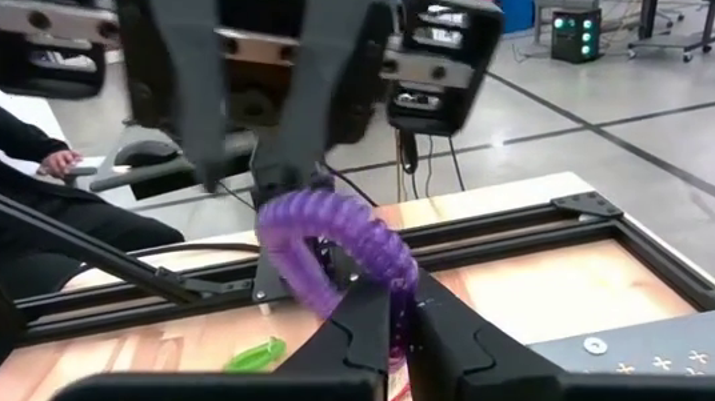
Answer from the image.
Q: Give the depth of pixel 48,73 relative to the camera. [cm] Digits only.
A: 16.1
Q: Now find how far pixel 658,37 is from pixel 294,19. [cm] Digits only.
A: 534.2
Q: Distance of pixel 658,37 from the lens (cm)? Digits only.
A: 430.1
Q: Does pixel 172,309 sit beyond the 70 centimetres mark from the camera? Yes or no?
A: no
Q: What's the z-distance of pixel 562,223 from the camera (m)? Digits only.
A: 0.535
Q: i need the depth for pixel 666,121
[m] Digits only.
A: 2.921
